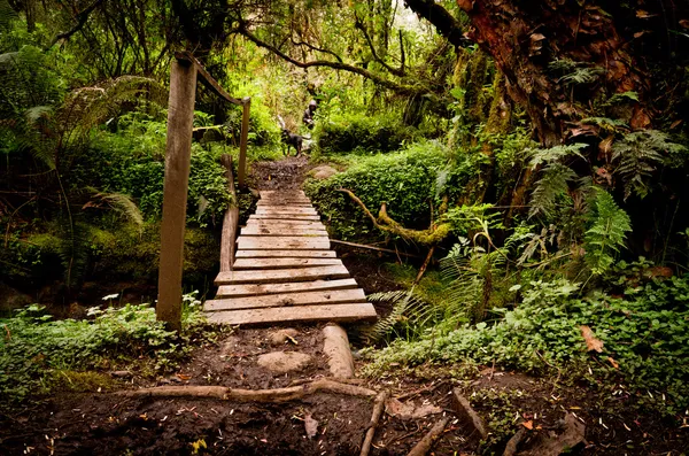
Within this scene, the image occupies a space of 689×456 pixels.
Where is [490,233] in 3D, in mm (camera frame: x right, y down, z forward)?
(2157, 85, 5176)

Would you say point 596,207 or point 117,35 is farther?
point 117,35

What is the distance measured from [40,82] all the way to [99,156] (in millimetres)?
3777

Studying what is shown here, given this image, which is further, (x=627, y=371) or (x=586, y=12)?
(x=586, y=12)

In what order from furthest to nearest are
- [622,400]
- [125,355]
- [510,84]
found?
[510,84] → [125,355] → [622,400]

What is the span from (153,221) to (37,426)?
4.81 meters

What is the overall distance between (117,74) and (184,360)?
798 centimetres

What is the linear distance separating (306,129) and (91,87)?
12082mm

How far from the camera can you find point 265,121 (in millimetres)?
13477

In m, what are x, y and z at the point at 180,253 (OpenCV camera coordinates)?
(-1.26, 0.19, 2.70)

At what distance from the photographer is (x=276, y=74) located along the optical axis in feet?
41.3

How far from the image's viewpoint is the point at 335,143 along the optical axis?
10281 mm

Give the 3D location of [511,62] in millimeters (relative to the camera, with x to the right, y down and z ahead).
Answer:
(1530, -1514, 3217)

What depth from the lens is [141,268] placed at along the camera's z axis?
5.64 m

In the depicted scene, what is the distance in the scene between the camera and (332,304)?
12.4 ft

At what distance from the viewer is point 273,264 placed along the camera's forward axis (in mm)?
4543

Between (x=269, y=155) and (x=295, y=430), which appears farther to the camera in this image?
(x=269, y=155)

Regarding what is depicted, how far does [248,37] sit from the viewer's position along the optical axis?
9.42 metres

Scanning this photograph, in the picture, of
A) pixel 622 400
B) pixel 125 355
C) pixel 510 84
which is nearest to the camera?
pixel 622 400

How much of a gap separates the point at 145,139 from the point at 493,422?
278 inches

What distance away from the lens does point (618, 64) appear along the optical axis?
2.74 metres

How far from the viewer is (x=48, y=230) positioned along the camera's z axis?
535cm

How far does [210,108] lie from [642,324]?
1029 cm
